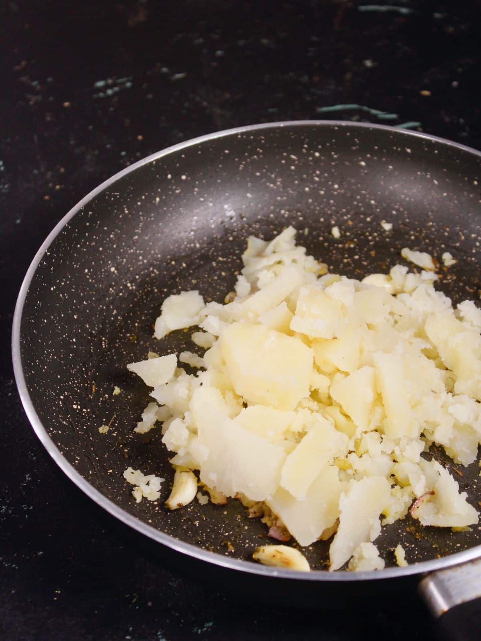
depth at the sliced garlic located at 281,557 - 37 centimeters.
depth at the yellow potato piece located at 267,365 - 40 centimeters.
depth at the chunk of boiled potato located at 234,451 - 38 centimeters.
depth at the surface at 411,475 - 40 centimeters.
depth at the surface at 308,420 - 40 centimeters.
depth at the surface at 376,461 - 40 centimeters.
